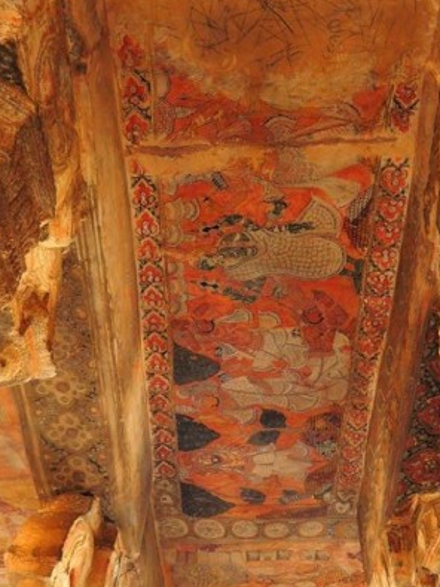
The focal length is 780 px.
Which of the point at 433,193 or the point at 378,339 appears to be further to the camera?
the point at 378,339

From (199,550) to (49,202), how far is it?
4.48 meters

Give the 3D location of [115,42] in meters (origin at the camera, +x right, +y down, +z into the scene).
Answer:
(-0.52, -1.25, 4.00)

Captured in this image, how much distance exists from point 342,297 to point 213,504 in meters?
2.30

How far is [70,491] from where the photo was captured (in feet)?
16.4

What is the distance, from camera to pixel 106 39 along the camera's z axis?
393cm

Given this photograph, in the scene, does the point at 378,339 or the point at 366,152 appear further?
the point at 378,339

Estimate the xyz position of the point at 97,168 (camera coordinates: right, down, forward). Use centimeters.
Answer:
(-59, -60, 384)

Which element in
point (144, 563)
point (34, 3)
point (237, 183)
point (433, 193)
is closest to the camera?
point (34, 3)

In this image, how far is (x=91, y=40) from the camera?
367 centimetres

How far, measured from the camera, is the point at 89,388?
4400 mm

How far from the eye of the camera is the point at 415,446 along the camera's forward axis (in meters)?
4.73

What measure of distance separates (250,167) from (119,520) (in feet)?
8.16

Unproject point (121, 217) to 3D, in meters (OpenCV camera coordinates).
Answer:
(-0.55, -0.42, 4.39)

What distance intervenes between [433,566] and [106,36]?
356 cm

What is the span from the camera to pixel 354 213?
450 centimetres

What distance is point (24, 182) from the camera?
2736 mm

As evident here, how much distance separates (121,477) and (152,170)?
76.5 inches

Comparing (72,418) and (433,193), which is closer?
(433,193)

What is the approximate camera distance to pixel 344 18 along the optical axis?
382cm

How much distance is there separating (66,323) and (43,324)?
0.57 meters

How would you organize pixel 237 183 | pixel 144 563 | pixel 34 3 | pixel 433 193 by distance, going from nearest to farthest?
pixel 34 3
pixel 433 193
pixel 237 183
pixel 144 563

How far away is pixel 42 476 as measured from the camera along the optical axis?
4.92m
